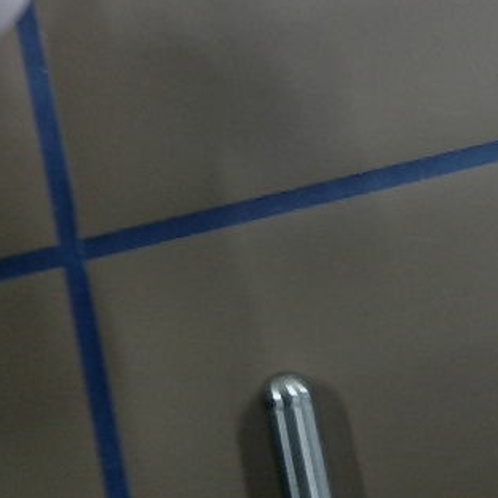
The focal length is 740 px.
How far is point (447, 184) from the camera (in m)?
0.34
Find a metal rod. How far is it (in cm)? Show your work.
Position in the image: (291, 404)
Endpoints: (281, 470), (322, 462)
Size in pixels = √((322 − 281)² + (470 − 462)²) = 42 px
Actual size ≈ 1.7 cm
Distance from the camera = focal length × actual size / size in pixels = 740 × 1.7 / 42 = 30.0 cm
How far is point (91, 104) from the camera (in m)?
0.33
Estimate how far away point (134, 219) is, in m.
0.33
